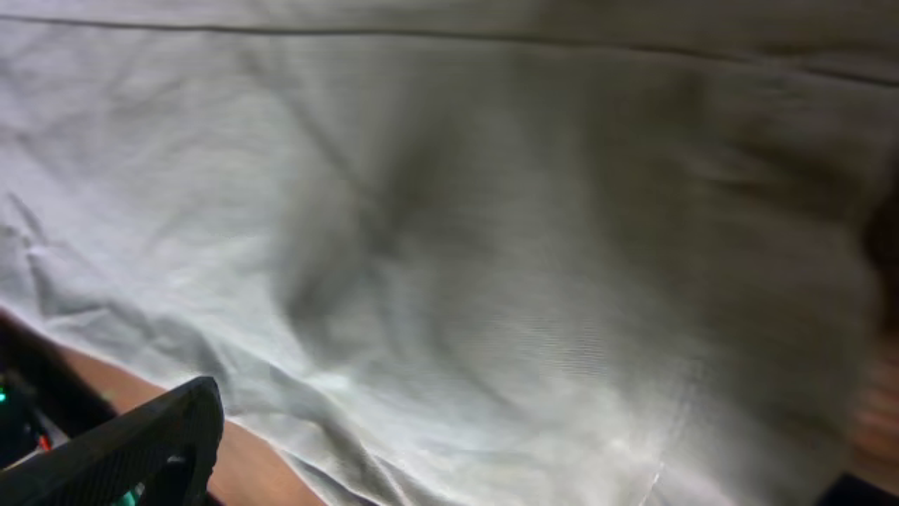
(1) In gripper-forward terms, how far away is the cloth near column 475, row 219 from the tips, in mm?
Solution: 22 mm.
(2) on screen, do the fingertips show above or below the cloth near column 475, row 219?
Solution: Below.
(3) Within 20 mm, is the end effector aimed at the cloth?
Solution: No.
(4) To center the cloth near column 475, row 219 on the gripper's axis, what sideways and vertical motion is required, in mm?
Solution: 7 mm right, 36 mm up.
